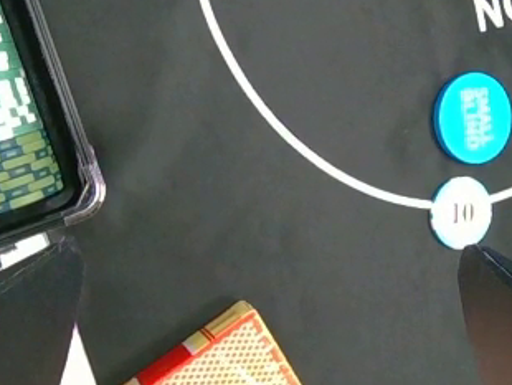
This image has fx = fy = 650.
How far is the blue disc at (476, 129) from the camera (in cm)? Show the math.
Physical span ≈ 4.9 cm
Endpoints: (459, 78), (487, 161)
Span in pixels = sqrt((487 - 459)^2 + (161 - 78)^2) = 88 px
Distance from the camera = focal length * physical span / span in pixels = 650 * 4.9 / 88 = 36.2 cm
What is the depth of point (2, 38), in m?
0.23
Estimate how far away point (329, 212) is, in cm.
33.1
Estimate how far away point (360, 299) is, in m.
0.34
